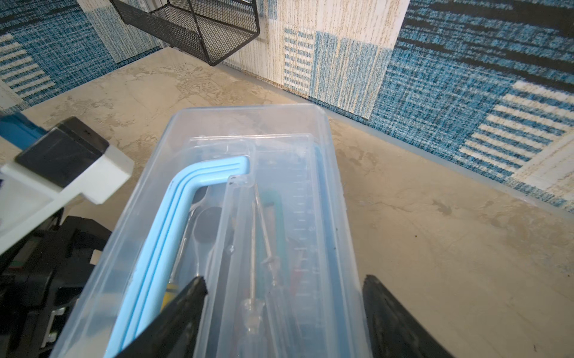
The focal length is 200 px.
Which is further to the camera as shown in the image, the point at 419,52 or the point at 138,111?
the point at 138,111

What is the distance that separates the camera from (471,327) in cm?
18.5

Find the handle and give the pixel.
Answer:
(161, 248)

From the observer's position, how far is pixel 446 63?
0.260 meters

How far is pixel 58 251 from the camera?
142 mm

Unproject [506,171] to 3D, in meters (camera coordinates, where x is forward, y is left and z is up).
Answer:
(0.286, -0.315, 0.007)

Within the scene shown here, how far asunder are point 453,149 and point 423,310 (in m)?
0.236

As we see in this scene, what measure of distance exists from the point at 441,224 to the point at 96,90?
2.268 feet

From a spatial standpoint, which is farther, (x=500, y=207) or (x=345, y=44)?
(x=345, y=44)

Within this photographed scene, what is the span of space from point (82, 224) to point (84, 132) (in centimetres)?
8.9

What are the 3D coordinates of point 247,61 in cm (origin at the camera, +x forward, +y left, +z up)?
(47.8, 8.6, 25.5)

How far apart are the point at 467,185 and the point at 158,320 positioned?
1.162 feet

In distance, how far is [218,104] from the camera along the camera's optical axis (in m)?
0.404

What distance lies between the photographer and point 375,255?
0.224 metres

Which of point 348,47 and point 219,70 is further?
point 219,70

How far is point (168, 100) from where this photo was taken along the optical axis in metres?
0.421

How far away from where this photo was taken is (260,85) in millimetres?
441

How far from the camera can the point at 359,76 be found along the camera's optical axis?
1.107ft
